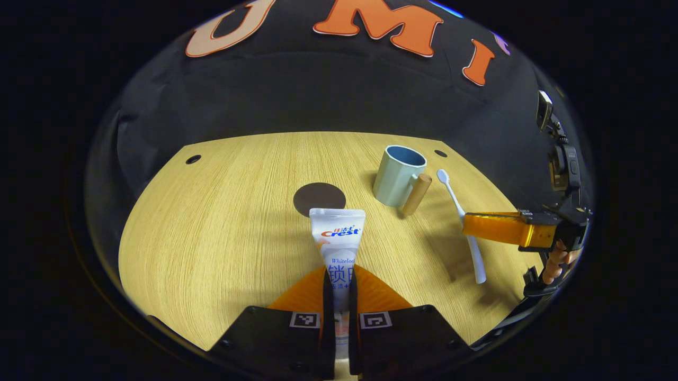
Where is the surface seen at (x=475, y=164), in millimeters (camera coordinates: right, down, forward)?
(641, -159, 588)

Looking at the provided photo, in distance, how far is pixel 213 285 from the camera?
6.24 inches

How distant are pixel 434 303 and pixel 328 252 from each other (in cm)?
20.6

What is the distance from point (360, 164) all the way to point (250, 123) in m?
0.386

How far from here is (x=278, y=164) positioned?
39.8cm

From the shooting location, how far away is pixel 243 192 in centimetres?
31.1

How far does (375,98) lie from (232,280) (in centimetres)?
62.4

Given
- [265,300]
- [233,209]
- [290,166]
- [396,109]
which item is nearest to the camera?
[265,300]

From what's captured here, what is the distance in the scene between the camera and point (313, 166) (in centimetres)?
40.2

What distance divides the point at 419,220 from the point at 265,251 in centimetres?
28.1

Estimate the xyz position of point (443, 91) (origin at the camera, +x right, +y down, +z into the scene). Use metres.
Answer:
(0.408, -0.455, 0.444)

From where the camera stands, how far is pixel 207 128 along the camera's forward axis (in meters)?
0.405

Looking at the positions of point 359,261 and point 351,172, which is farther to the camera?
point 351,172

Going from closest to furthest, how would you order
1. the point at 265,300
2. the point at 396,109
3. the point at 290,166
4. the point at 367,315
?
1. the point at 367,315
2. the point at 265,300
3. the point at 290,166
4. the point at 396,109

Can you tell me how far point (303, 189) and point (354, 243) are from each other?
0.224m

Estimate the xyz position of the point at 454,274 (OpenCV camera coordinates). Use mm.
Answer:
(202, 159, 211)

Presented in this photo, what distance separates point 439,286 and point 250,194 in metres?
0.394

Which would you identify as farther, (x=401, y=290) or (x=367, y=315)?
(x=401, y=290)

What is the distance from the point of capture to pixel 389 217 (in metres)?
0.301

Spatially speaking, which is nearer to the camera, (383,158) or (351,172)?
(383,158)

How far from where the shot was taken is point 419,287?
0.642 feet

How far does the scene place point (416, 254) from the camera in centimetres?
24.2

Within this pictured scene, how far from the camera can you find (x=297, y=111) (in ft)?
1.513
